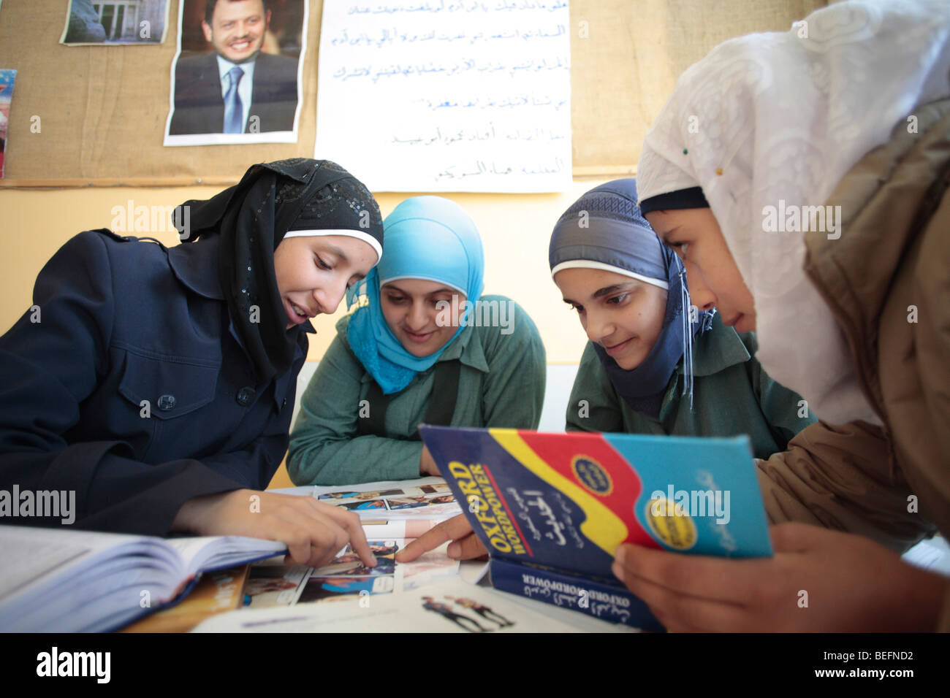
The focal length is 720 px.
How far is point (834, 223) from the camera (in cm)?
46.4
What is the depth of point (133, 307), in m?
0.717
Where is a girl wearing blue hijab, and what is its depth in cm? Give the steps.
Location: (418, 356)
Edges: (338, 482), (481, 239)
Size in pixels = sqrt((481 - 338)^2 + (482 - 239)^2) = 282 px
Physical size ≈ 42.1 cm
Depth = focal length * physical size / size in pixels = 720 * 42.1 / 282 = 107.5 cm
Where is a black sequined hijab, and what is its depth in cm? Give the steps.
Location: (262, 234)
Edges: (240, 336), (310, 160)
Size in pixels = sqrt((310 - 240)^2 + (336 - 160)^2) = 189 px
Physical size ≈ 22.1 cm
Depth = focal length * physical size / size in pixels = 720 * 22.1 / 189 = 84.2 cm
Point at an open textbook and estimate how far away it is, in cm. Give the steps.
Location: (407, 613)
Edges: (198, 629), (616, 625)
Size in pixels = sqrt((616 - 198)^2 + (629 - 625)^2) = 418 px
Physical size ≈ 27.6 cm
Depth = focal length * physical size / size in pixels = 720 * 27.6 / 418 = 47.5 cm
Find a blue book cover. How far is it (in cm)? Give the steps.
Location: (602, 496)
Edges: (449, 482), (762, 508)
Size in pixels = sqrt((762 - 449)^2 + (508 - 482)^2) = 314 px
Physical size ≈ 19.6 cm
Depth = focal length * physical size / size in pixels = 720 * 19.6 / 314 = 44.9 cm
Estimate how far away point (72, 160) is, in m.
1.406
